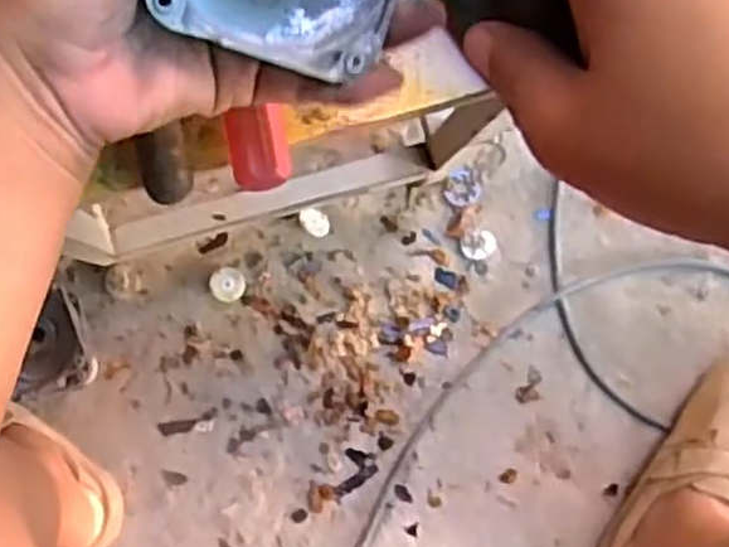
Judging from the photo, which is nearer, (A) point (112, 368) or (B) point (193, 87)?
(B) point (193, 87)

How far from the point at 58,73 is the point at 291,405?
554 mm

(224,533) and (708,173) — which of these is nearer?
(708,173)

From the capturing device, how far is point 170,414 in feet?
2.58

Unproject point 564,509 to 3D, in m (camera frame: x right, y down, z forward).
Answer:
(0.158, 0.193, 0.796)

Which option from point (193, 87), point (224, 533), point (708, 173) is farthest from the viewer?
point (224, 533)

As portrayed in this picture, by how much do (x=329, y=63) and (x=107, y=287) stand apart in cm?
53.5

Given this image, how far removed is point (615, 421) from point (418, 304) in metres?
0.19

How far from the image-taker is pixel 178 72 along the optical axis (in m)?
0.30

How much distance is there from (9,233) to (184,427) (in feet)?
1.75

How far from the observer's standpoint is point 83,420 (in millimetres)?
784

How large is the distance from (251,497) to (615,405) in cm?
31.5

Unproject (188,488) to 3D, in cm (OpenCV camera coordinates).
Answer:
(-15.4, 18.2, 78.3)

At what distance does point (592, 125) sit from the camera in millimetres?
227

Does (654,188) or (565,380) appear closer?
(654,188)

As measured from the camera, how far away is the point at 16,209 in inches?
10.80

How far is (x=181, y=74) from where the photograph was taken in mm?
303

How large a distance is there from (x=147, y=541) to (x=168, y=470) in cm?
6.1

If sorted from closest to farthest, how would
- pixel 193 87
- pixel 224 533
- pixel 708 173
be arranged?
pixel 708 173, pixel 193 87, pixel 224 533

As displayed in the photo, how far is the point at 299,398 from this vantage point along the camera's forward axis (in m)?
0.80

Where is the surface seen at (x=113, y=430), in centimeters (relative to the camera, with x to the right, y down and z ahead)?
(-22.1, 13.6, 78.8)

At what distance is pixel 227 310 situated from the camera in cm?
79.1

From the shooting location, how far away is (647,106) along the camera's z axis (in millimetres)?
218
